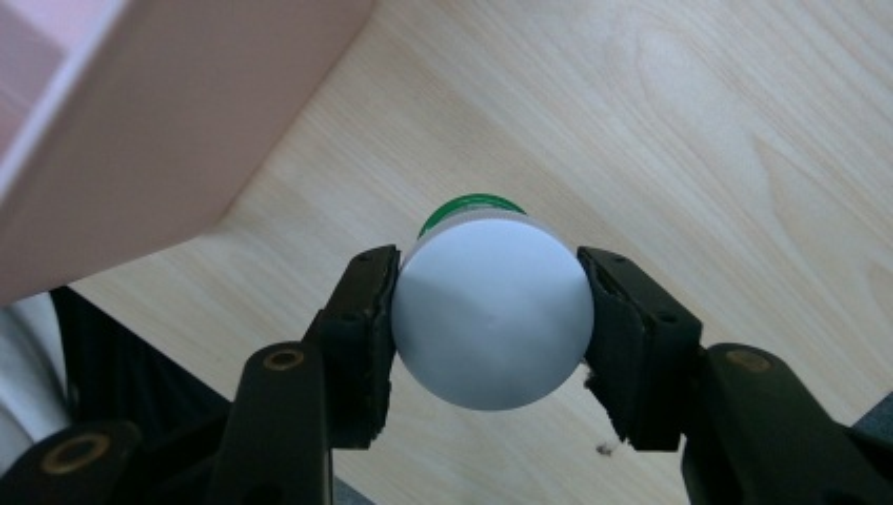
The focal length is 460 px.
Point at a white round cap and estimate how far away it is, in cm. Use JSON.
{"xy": [491, 310], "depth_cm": 8.5}
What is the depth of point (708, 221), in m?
0.208
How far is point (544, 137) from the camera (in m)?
0.201
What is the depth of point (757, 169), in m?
0.203
